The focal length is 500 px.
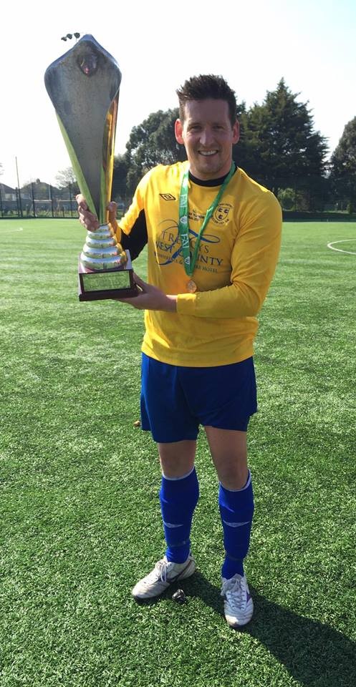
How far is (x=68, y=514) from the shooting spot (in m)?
2.50

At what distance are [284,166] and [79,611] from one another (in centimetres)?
4466

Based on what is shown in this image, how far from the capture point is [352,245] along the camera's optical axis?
15.2 meters

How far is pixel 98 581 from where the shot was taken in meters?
2.09

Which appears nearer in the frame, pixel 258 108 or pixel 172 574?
pixel 172 574

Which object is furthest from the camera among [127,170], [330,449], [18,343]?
[127,170]

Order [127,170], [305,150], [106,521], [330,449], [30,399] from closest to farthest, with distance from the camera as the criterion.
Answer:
[106,521] → [330,449] → [30,399] → [305,150] → [127,170]

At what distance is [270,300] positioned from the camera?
7.30m

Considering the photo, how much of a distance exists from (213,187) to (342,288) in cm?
700

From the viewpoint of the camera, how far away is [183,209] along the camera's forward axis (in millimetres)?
1701

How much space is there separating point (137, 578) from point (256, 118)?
49.0m

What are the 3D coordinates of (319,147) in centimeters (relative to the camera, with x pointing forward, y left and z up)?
(4356, -1227, 1695)

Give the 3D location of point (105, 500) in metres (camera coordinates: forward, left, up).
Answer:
(2.60, 0.37, -0.81)

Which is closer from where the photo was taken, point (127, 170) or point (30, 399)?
point (30, 399)

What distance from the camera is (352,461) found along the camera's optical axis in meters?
3.01

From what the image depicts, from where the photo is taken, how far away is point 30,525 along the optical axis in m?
2.42

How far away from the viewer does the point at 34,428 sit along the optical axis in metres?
3.40

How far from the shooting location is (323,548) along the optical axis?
2.28 metres

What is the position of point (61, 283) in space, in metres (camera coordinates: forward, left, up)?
(8.91, 2.07, 1.07)

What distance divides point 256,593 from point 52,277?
8248 mm

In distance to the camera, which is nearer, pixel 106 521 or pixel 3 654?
pixel 3 654

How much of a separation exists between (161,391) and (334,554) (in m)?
1.14

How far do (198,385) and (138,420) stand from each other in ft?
5.74
